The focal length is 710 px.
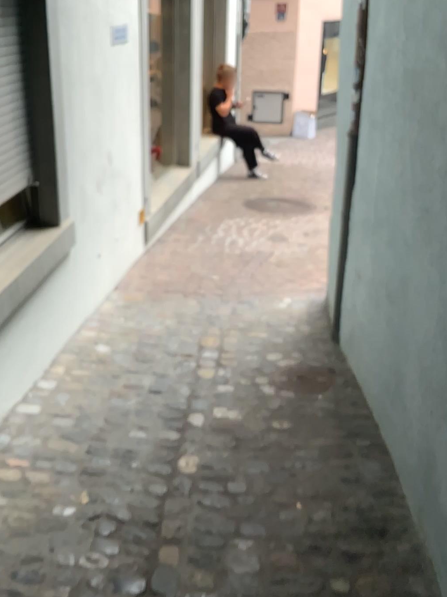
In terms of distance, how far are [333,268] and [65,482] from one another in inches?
71.7

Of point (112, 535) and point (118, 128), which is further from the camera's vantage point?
point (118, 128)

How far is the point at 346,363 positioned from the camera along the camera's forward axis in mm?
3511

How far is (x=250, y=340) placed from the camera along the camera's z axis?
3912 millimetres

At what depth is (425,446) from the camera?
223 cm

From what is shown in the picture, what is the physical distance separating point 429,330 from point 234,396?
49.9 inches

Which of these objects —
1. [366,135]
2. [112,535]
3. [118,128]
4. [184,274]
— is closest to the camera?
[112,535]

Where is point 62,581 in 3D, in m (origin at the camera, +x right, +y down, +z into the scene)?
(-0.48, 0.84, 2.15)

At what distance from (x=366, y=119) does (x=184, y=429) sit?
5.08 ft

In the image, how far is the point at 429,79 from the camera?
7.01 feet

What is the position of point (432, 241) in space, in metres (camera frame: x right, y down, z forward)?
(0.64, -0.18, 2.19)

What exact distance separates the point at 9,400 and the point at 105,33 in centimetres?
233

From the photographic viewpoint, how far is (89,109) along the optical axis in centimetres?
394

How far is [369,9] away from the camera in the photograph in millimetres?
2928

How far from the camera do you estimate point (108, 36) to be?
13.9ft

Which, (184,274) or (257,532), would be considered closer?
(257,532)

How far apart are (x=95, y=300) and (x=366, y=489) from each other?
2.22 m

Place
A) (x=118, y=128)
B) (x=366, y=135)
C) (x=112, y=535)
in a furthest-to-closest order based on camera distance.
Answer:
(x=118, y=128), (x=366, y=135), (x=112, y=535)

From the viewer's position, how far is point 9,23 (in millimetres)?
2975

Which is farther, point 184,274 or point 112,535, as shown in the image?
point 184,274

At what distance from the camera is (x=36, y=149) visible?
333cm

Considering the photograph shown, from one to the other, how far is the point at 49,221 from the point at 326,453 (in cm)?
173

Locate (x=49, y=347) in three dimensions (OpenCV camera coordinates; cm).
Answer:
(-87, 24, 354)
